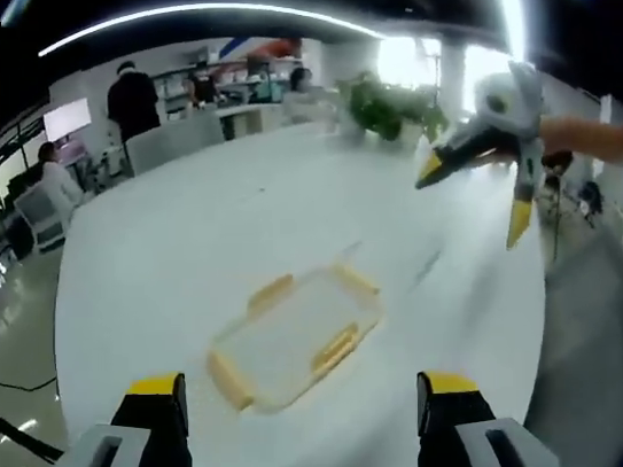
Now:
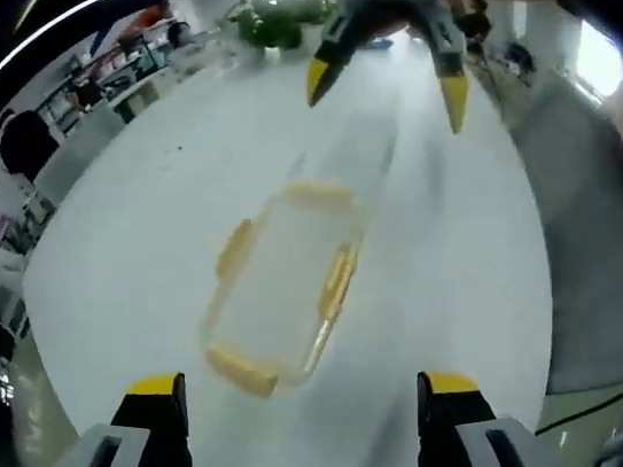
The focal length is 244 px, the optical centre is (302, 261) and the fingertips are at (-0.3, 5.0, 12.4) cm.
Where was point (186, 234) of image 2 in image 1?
[238, 262]
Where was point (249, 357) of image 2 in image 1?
[240, 375]
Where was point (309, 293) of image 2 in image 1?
[308, 349]
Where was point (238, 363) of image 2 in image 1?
[229, 375]
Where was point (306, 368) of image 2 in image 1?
[282, 403]
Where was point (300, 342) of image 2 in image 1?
[285, 382]
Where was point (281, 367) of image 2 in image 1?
[261, 394]
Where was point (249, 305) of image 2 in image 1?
[260, 339]
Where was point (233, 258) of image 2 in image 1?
[265, 300]
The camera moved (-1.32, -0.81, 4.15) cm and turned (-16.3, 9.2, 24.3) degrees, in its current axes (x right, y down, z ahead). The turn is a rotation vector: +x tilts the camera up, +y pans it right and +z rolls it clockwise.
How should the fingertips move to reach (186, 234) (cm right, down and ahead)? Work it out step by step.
Same point in image 1: (238, 262)
Lens distortion: small
Without the rotation = (238, 262) rotated by (16.3, -9.2, -24.3) degrees = (184, 229)
Shift in y = 229 - 234 = -5 px, too small to triangulate
Depth ≈ 26.9 cm
Right of the camera ≈ -13.9 cm
Down from the camera ≈ -3.3 cm
From the fingertips = (right, down, depth) - fingertips = (-13.9, -3.3, 26.9) - (-0.3, 5.0, 12.4) = (-13.6, -8.3, 14.5) cm
Would the fingertips close on that exact spot? no
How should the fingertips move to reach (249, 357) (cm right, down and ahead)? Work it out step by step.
Same point in image 1: (240, 375)
Lens distortion: too large to triangulate
Depth ≈ 18.8 cm
Right of the camera ≈ -4.4 cm
Down from the camera ≈ 7.9 cm
From the fingertips = (right, down, depth) - fingertips = (-4.4, 7.9, 18.8) - (-0.3, 5.0, 12.4) = (-4.1, 2.9, 6.4) cm
Would the fingertips close on that exact spot? no
